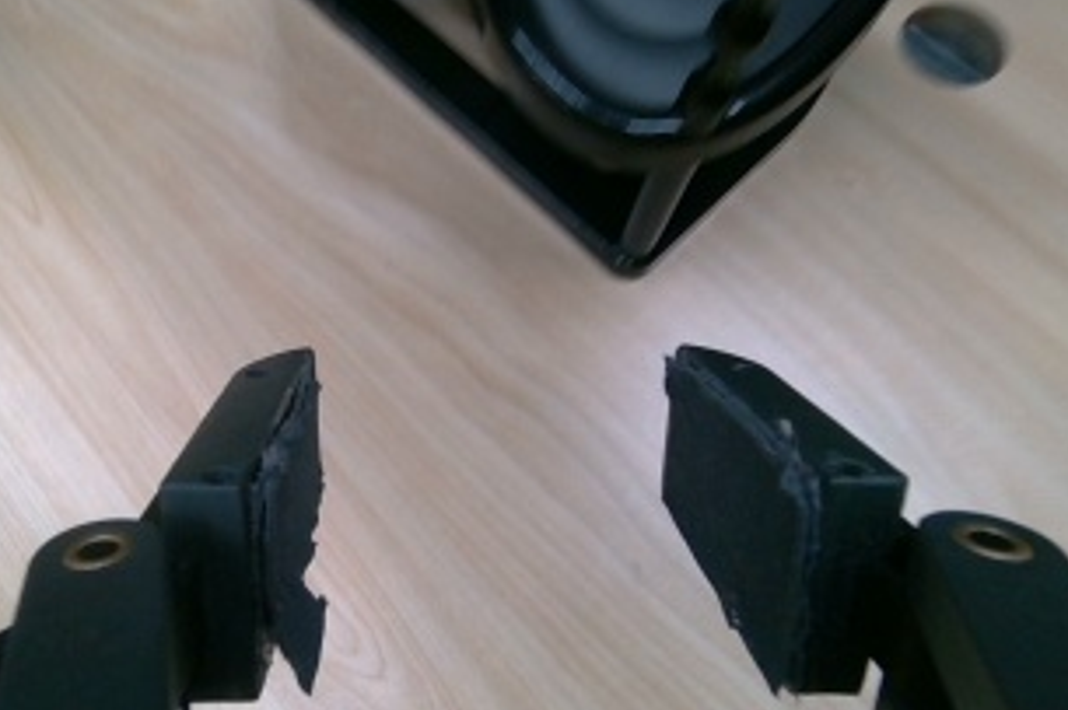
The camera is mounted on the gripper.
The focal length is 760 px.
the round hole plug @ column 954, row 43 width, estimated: 1.9 in
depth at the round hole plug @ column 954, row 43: 14.5 in
